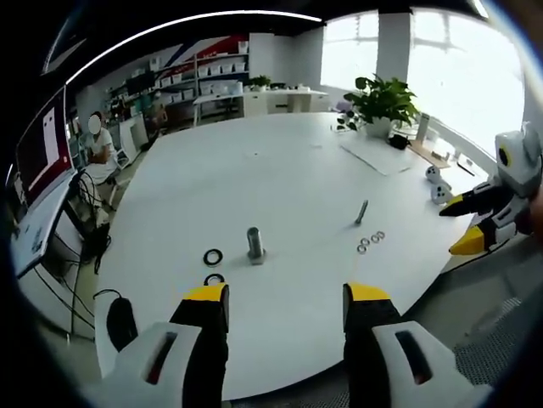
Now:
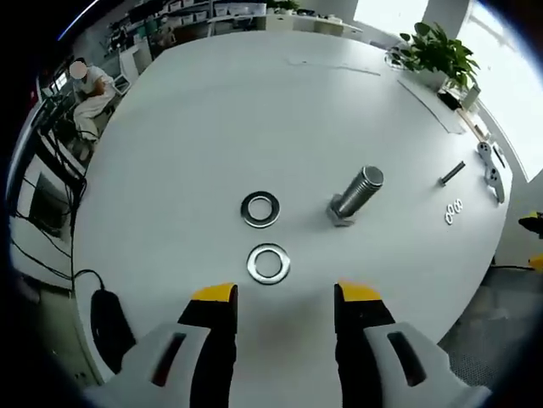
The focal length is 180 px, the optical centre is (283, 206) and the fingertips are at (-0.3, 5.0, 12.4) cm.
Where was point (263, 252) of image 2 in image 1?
[212, 279]
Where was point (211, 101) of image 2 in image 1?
[190, 195]
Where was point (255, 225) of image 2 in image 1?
[210, 266]
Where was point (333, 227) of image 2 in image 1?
[251, 265]
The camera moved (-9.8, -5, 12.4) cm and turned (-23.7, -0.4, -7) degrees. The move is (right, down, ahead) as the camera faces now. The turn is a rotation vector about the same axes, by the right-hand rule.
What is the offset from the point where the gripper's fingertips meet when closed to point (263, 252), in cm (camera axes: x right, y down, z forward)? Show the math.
In image 1: (212, 279)
Lens distortion: too large to triangulate
Depth by eye ~ 15.0 cm
Right of the camera ~ -1.7 cm
Down from the camera ~ 4.0 cm
From the fingertips = (right, down, depth) - fingertips = (-1.7, 4.0, 15.0) - (-0.3, 5.0, 12.4) = (-1.4, -1.0, 2.6) cm
Between the fingers? no
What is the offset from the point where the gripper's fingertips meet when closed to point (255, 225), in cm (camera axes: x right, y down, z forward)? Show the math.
In image 1: (210, 266)
Lens distortion: too large to triangulate
Depth by eye ~ 15.8 cm
Right of the camera = (x - centre x) * depth / focal length = (255 - 283) * 15.8 / 180 = -2.5 cm
Down from the camera = (y - centre y) * depth / focal length = (225 - 206) * 15.8 / 180 = 1.7 cm
From the fingertips = (right, down, depth) - fingertips = (-2.5, 1.7, 15.8) - (-0.3, 5.0, 12.4) = (-2.2, -3.3, 3.4) cm
Between the fingers? no
